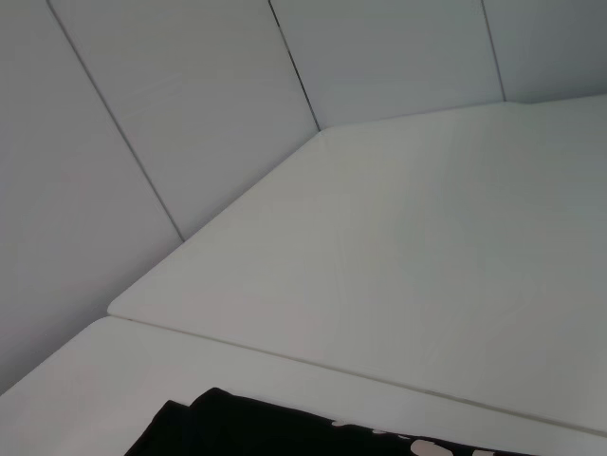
Seen from the camera, the spot at pixel (210, 133) lies at a depth of 97 cm.
The camera sees the panelled wall @ (143, 104) at a depth of 88 cm.
As for the spot at pixel (85, 59) and the spot at pixel (551, 357), the farther away is the spot at pixel (85, 59).
